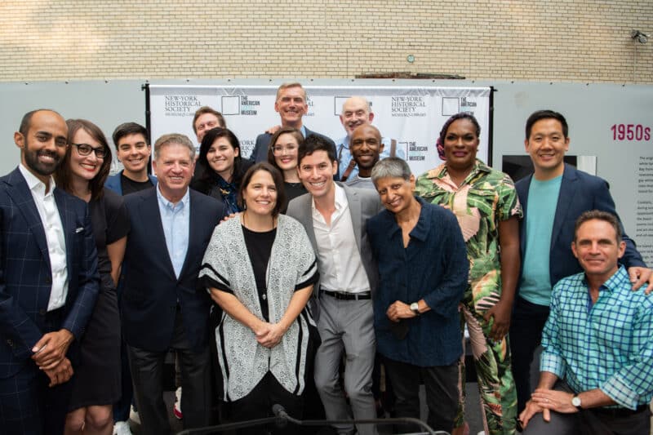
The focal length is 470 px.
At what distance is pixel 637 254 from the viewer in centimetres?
273

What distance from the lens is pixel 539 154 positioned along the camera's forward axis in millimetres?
2920

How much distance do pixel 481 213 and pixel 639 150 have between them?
5.29 meters

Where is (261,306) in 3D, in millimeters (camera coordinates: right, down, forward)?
(-365, 500, 2648)

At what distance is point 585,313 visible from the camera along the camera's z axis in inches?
99.7

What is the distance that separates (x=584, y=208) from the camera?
2822 millimetres

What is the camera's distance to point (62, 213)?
239 centimetres

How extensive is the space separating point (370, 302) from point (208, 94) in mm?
3860

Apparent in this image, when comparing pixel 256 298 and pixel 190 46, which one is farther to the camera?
pixel 190 46

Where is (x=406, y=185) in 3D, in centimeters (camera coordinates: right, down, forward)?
(45, -18, 263)

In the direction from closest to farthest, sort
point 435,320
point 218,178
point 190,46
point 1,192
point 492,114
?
1. point 1,192
2. point 435,320
3. point 218,178
4. point 492,114
5. point 190,46

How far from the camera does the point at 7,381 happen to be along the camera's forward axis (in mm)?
2217

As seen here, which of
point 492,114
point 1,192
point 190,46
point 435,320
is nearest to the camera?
point 1,192

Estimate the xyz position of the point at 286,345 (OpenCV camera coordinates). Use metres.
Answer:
(-0.23, 0.73, 2.67)

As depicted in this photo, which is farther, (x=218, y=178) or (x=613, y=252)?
(x=218, y=178)

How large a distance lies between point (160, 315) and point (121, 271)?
0.63m

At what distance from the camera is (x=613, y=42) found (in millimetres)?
9930

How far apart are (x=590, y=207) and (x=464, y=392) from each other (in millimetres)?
1409

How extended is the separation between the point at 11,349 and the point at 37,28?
362 inches

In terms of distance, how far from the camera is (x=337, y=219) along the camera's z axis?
291 cm

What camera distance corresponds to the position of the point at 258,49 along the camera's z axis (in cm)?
909

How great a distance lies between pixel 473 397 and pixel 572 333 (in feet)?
6.43

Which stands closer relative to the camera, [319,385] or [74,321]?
[74,321]
